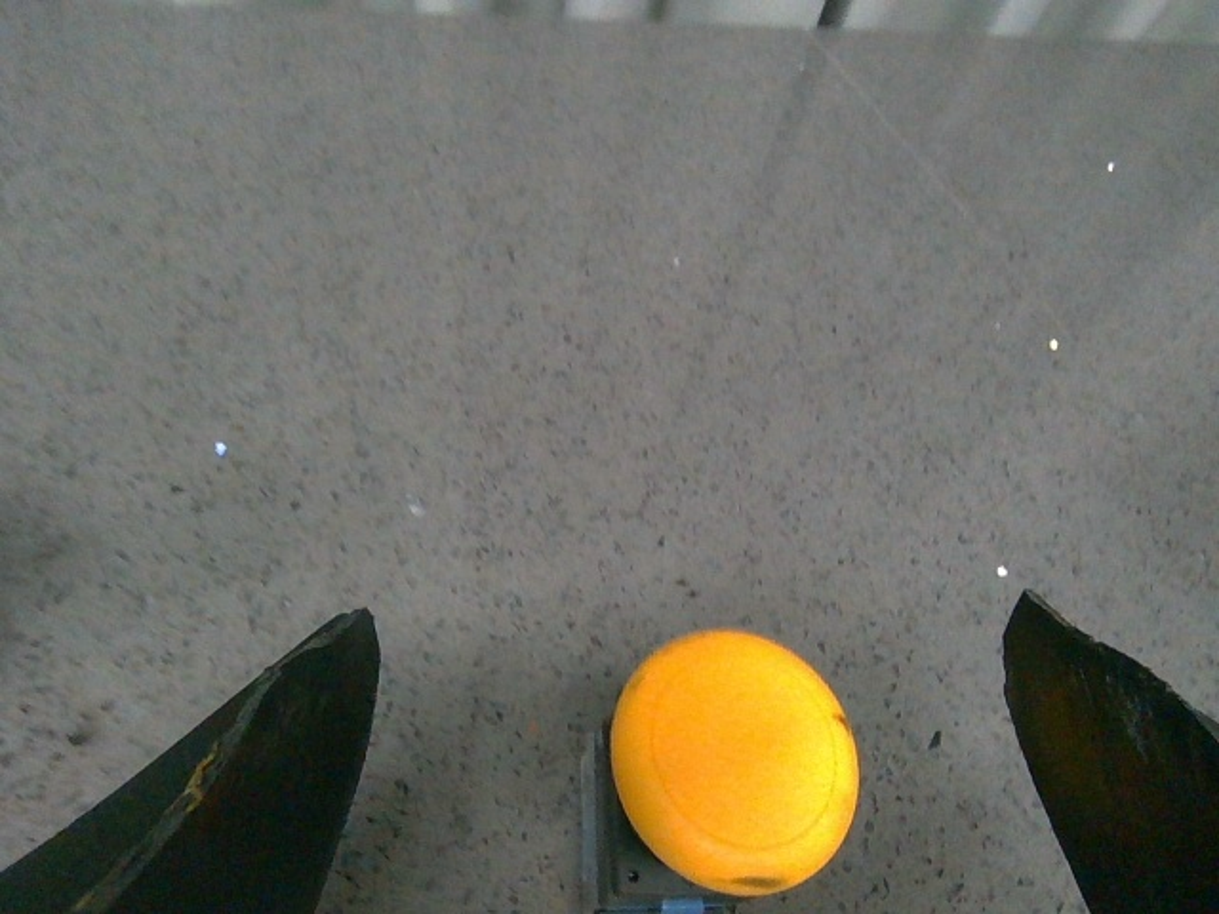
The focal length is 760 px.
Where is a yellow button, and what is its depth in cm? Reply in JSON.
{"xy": [734, 760], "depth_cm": 10.5}
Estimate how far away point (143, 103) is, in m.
0.31
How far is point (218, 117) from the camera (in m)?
0.31
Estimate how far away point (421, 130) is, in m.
0.33
